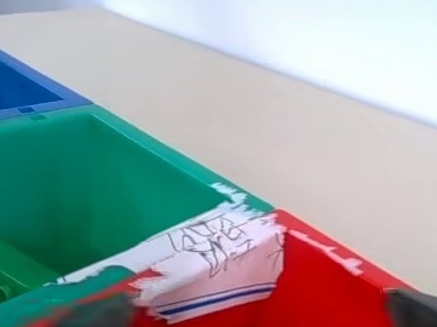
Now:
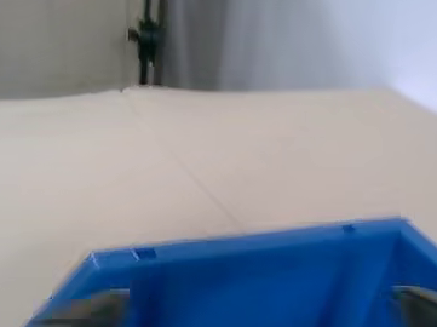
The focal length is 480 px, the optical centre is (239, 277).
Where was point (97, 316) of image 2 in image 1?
on the gripper
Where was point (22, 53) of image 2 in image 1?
out of view
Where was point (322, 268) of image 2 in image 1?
out of view
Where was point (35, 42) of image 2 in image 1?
out of view
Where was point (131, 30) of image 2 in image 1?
out of view
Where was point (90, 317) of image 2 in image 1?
on the gripper
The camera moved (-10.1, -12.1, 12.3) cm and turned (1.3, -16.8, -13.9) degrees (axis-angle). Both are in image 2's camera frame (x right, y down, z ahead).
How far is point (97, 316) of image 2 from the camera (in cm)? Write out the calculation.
Match in image 1: it moves with the camera, so can't triangulate
Estimated depth ≈ 8.4 cm
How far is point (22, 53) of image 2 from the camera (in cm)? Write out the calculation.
Match in image 1: out of view, so can't triangulate
Estimated depth ≈ 87.1 cm
